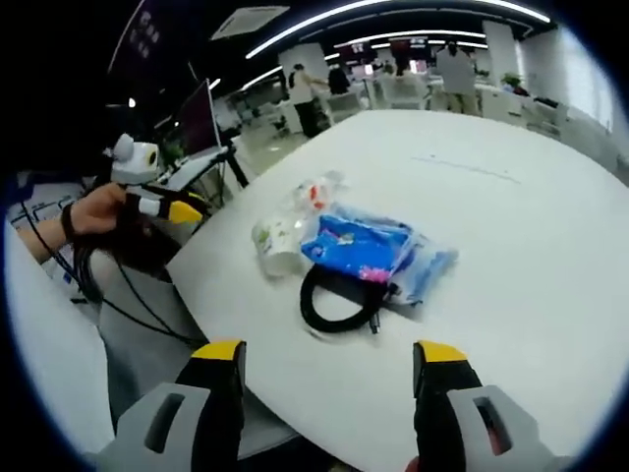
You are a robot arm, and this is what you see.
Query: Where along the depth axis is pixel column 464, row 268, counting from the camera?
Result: 24 cm
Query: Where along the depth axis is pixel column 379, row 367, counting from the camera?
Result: 19 cm
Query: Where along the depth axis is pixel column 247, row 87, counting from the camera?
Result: 375 cm
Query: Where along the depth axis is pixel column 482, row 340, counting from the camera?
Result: 17 cm
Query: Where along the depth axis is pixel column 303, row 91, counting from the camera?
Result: 253 cm
